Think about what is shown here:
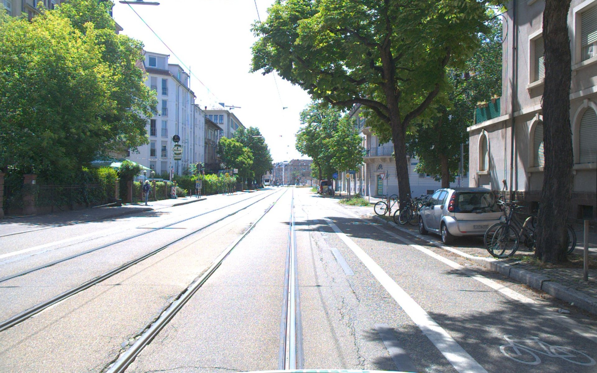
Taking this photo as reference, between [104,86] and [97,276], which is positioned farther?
[104,86]

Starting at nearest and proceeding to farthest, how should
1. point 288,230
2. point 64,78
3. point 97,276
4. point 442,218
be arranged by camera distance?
point 97,276
point 442,218
point 288,230
point 64,78

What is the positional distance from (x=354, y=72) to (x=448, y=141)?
47.5 feet

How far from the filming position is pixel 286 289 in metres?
7.12

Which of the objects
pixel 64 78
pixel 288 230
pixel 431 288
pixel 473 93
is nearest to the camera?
pixel 431 288

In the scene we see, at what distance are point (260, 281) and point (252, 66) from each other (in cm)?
1715

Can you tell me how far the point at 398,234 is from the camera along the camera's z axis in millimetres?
15232

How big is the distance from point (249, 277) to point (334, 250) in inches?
135

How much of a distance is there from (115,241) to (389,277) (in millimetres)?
7301

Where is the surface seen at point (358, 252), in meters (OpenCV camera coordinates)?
(1.18, 1.42, 10.77)

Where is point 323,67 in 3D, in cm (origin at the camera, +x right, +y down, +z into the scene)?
(87, -481, 2185)

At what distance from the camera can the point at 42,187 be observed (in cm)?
2252

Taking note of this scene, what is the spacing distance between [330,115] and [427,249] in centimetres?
5141

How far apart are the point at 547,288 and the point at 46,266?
8220 millimetres

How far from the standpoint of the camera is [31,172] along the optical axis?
2349cm

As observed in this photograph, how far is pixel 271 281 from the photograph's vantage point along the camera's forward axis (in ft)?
24.9

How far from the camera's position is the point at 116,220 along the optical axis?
19.4 metres

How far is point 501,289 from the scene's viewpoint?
740cm

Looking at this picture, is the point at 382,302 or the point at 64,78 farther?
the point at 64,78

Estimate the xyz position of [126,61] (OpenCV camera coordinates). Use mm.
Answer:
(-9182, -6019, 26045)

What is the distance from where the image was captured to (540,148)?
60.6ft

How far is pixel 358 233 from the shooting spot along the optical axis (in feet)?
49.4

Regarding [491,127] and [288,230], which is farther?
[491,127]
